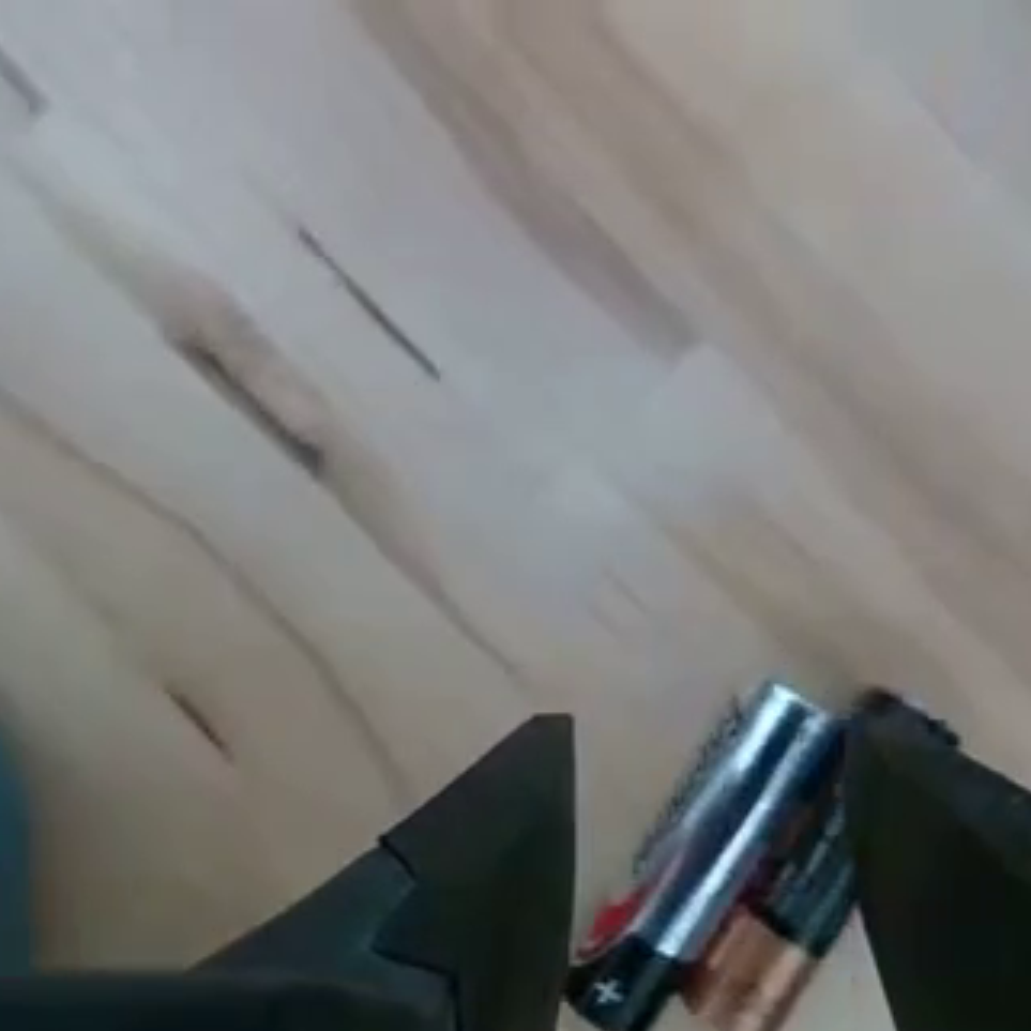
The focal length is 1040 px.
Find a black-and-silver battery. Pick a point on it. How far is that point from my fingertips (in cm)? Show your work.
Where the fingertips would meet: pixel (709, 758), depth ~ 10.9 cm
Black-and-silver battery: pixel (756, 782), depth ~ 13.2 cm
Forward = object depth - fingertip depth = 13.2 - 10.9 = 2.3 cm
Right of the fingertips ~ 0.8 cm
Down from the fingertips ~ 0.7 cm
Distance = sqrt(forward**2 + right**2 + down**2) = sqrt(2.3**2 + 0.8**2 + 0.7**2) = 2.5 cm
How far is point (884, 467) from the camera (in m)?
0.139
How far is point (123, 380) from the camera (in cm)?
14.2
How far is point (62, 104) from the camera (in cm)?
14.3
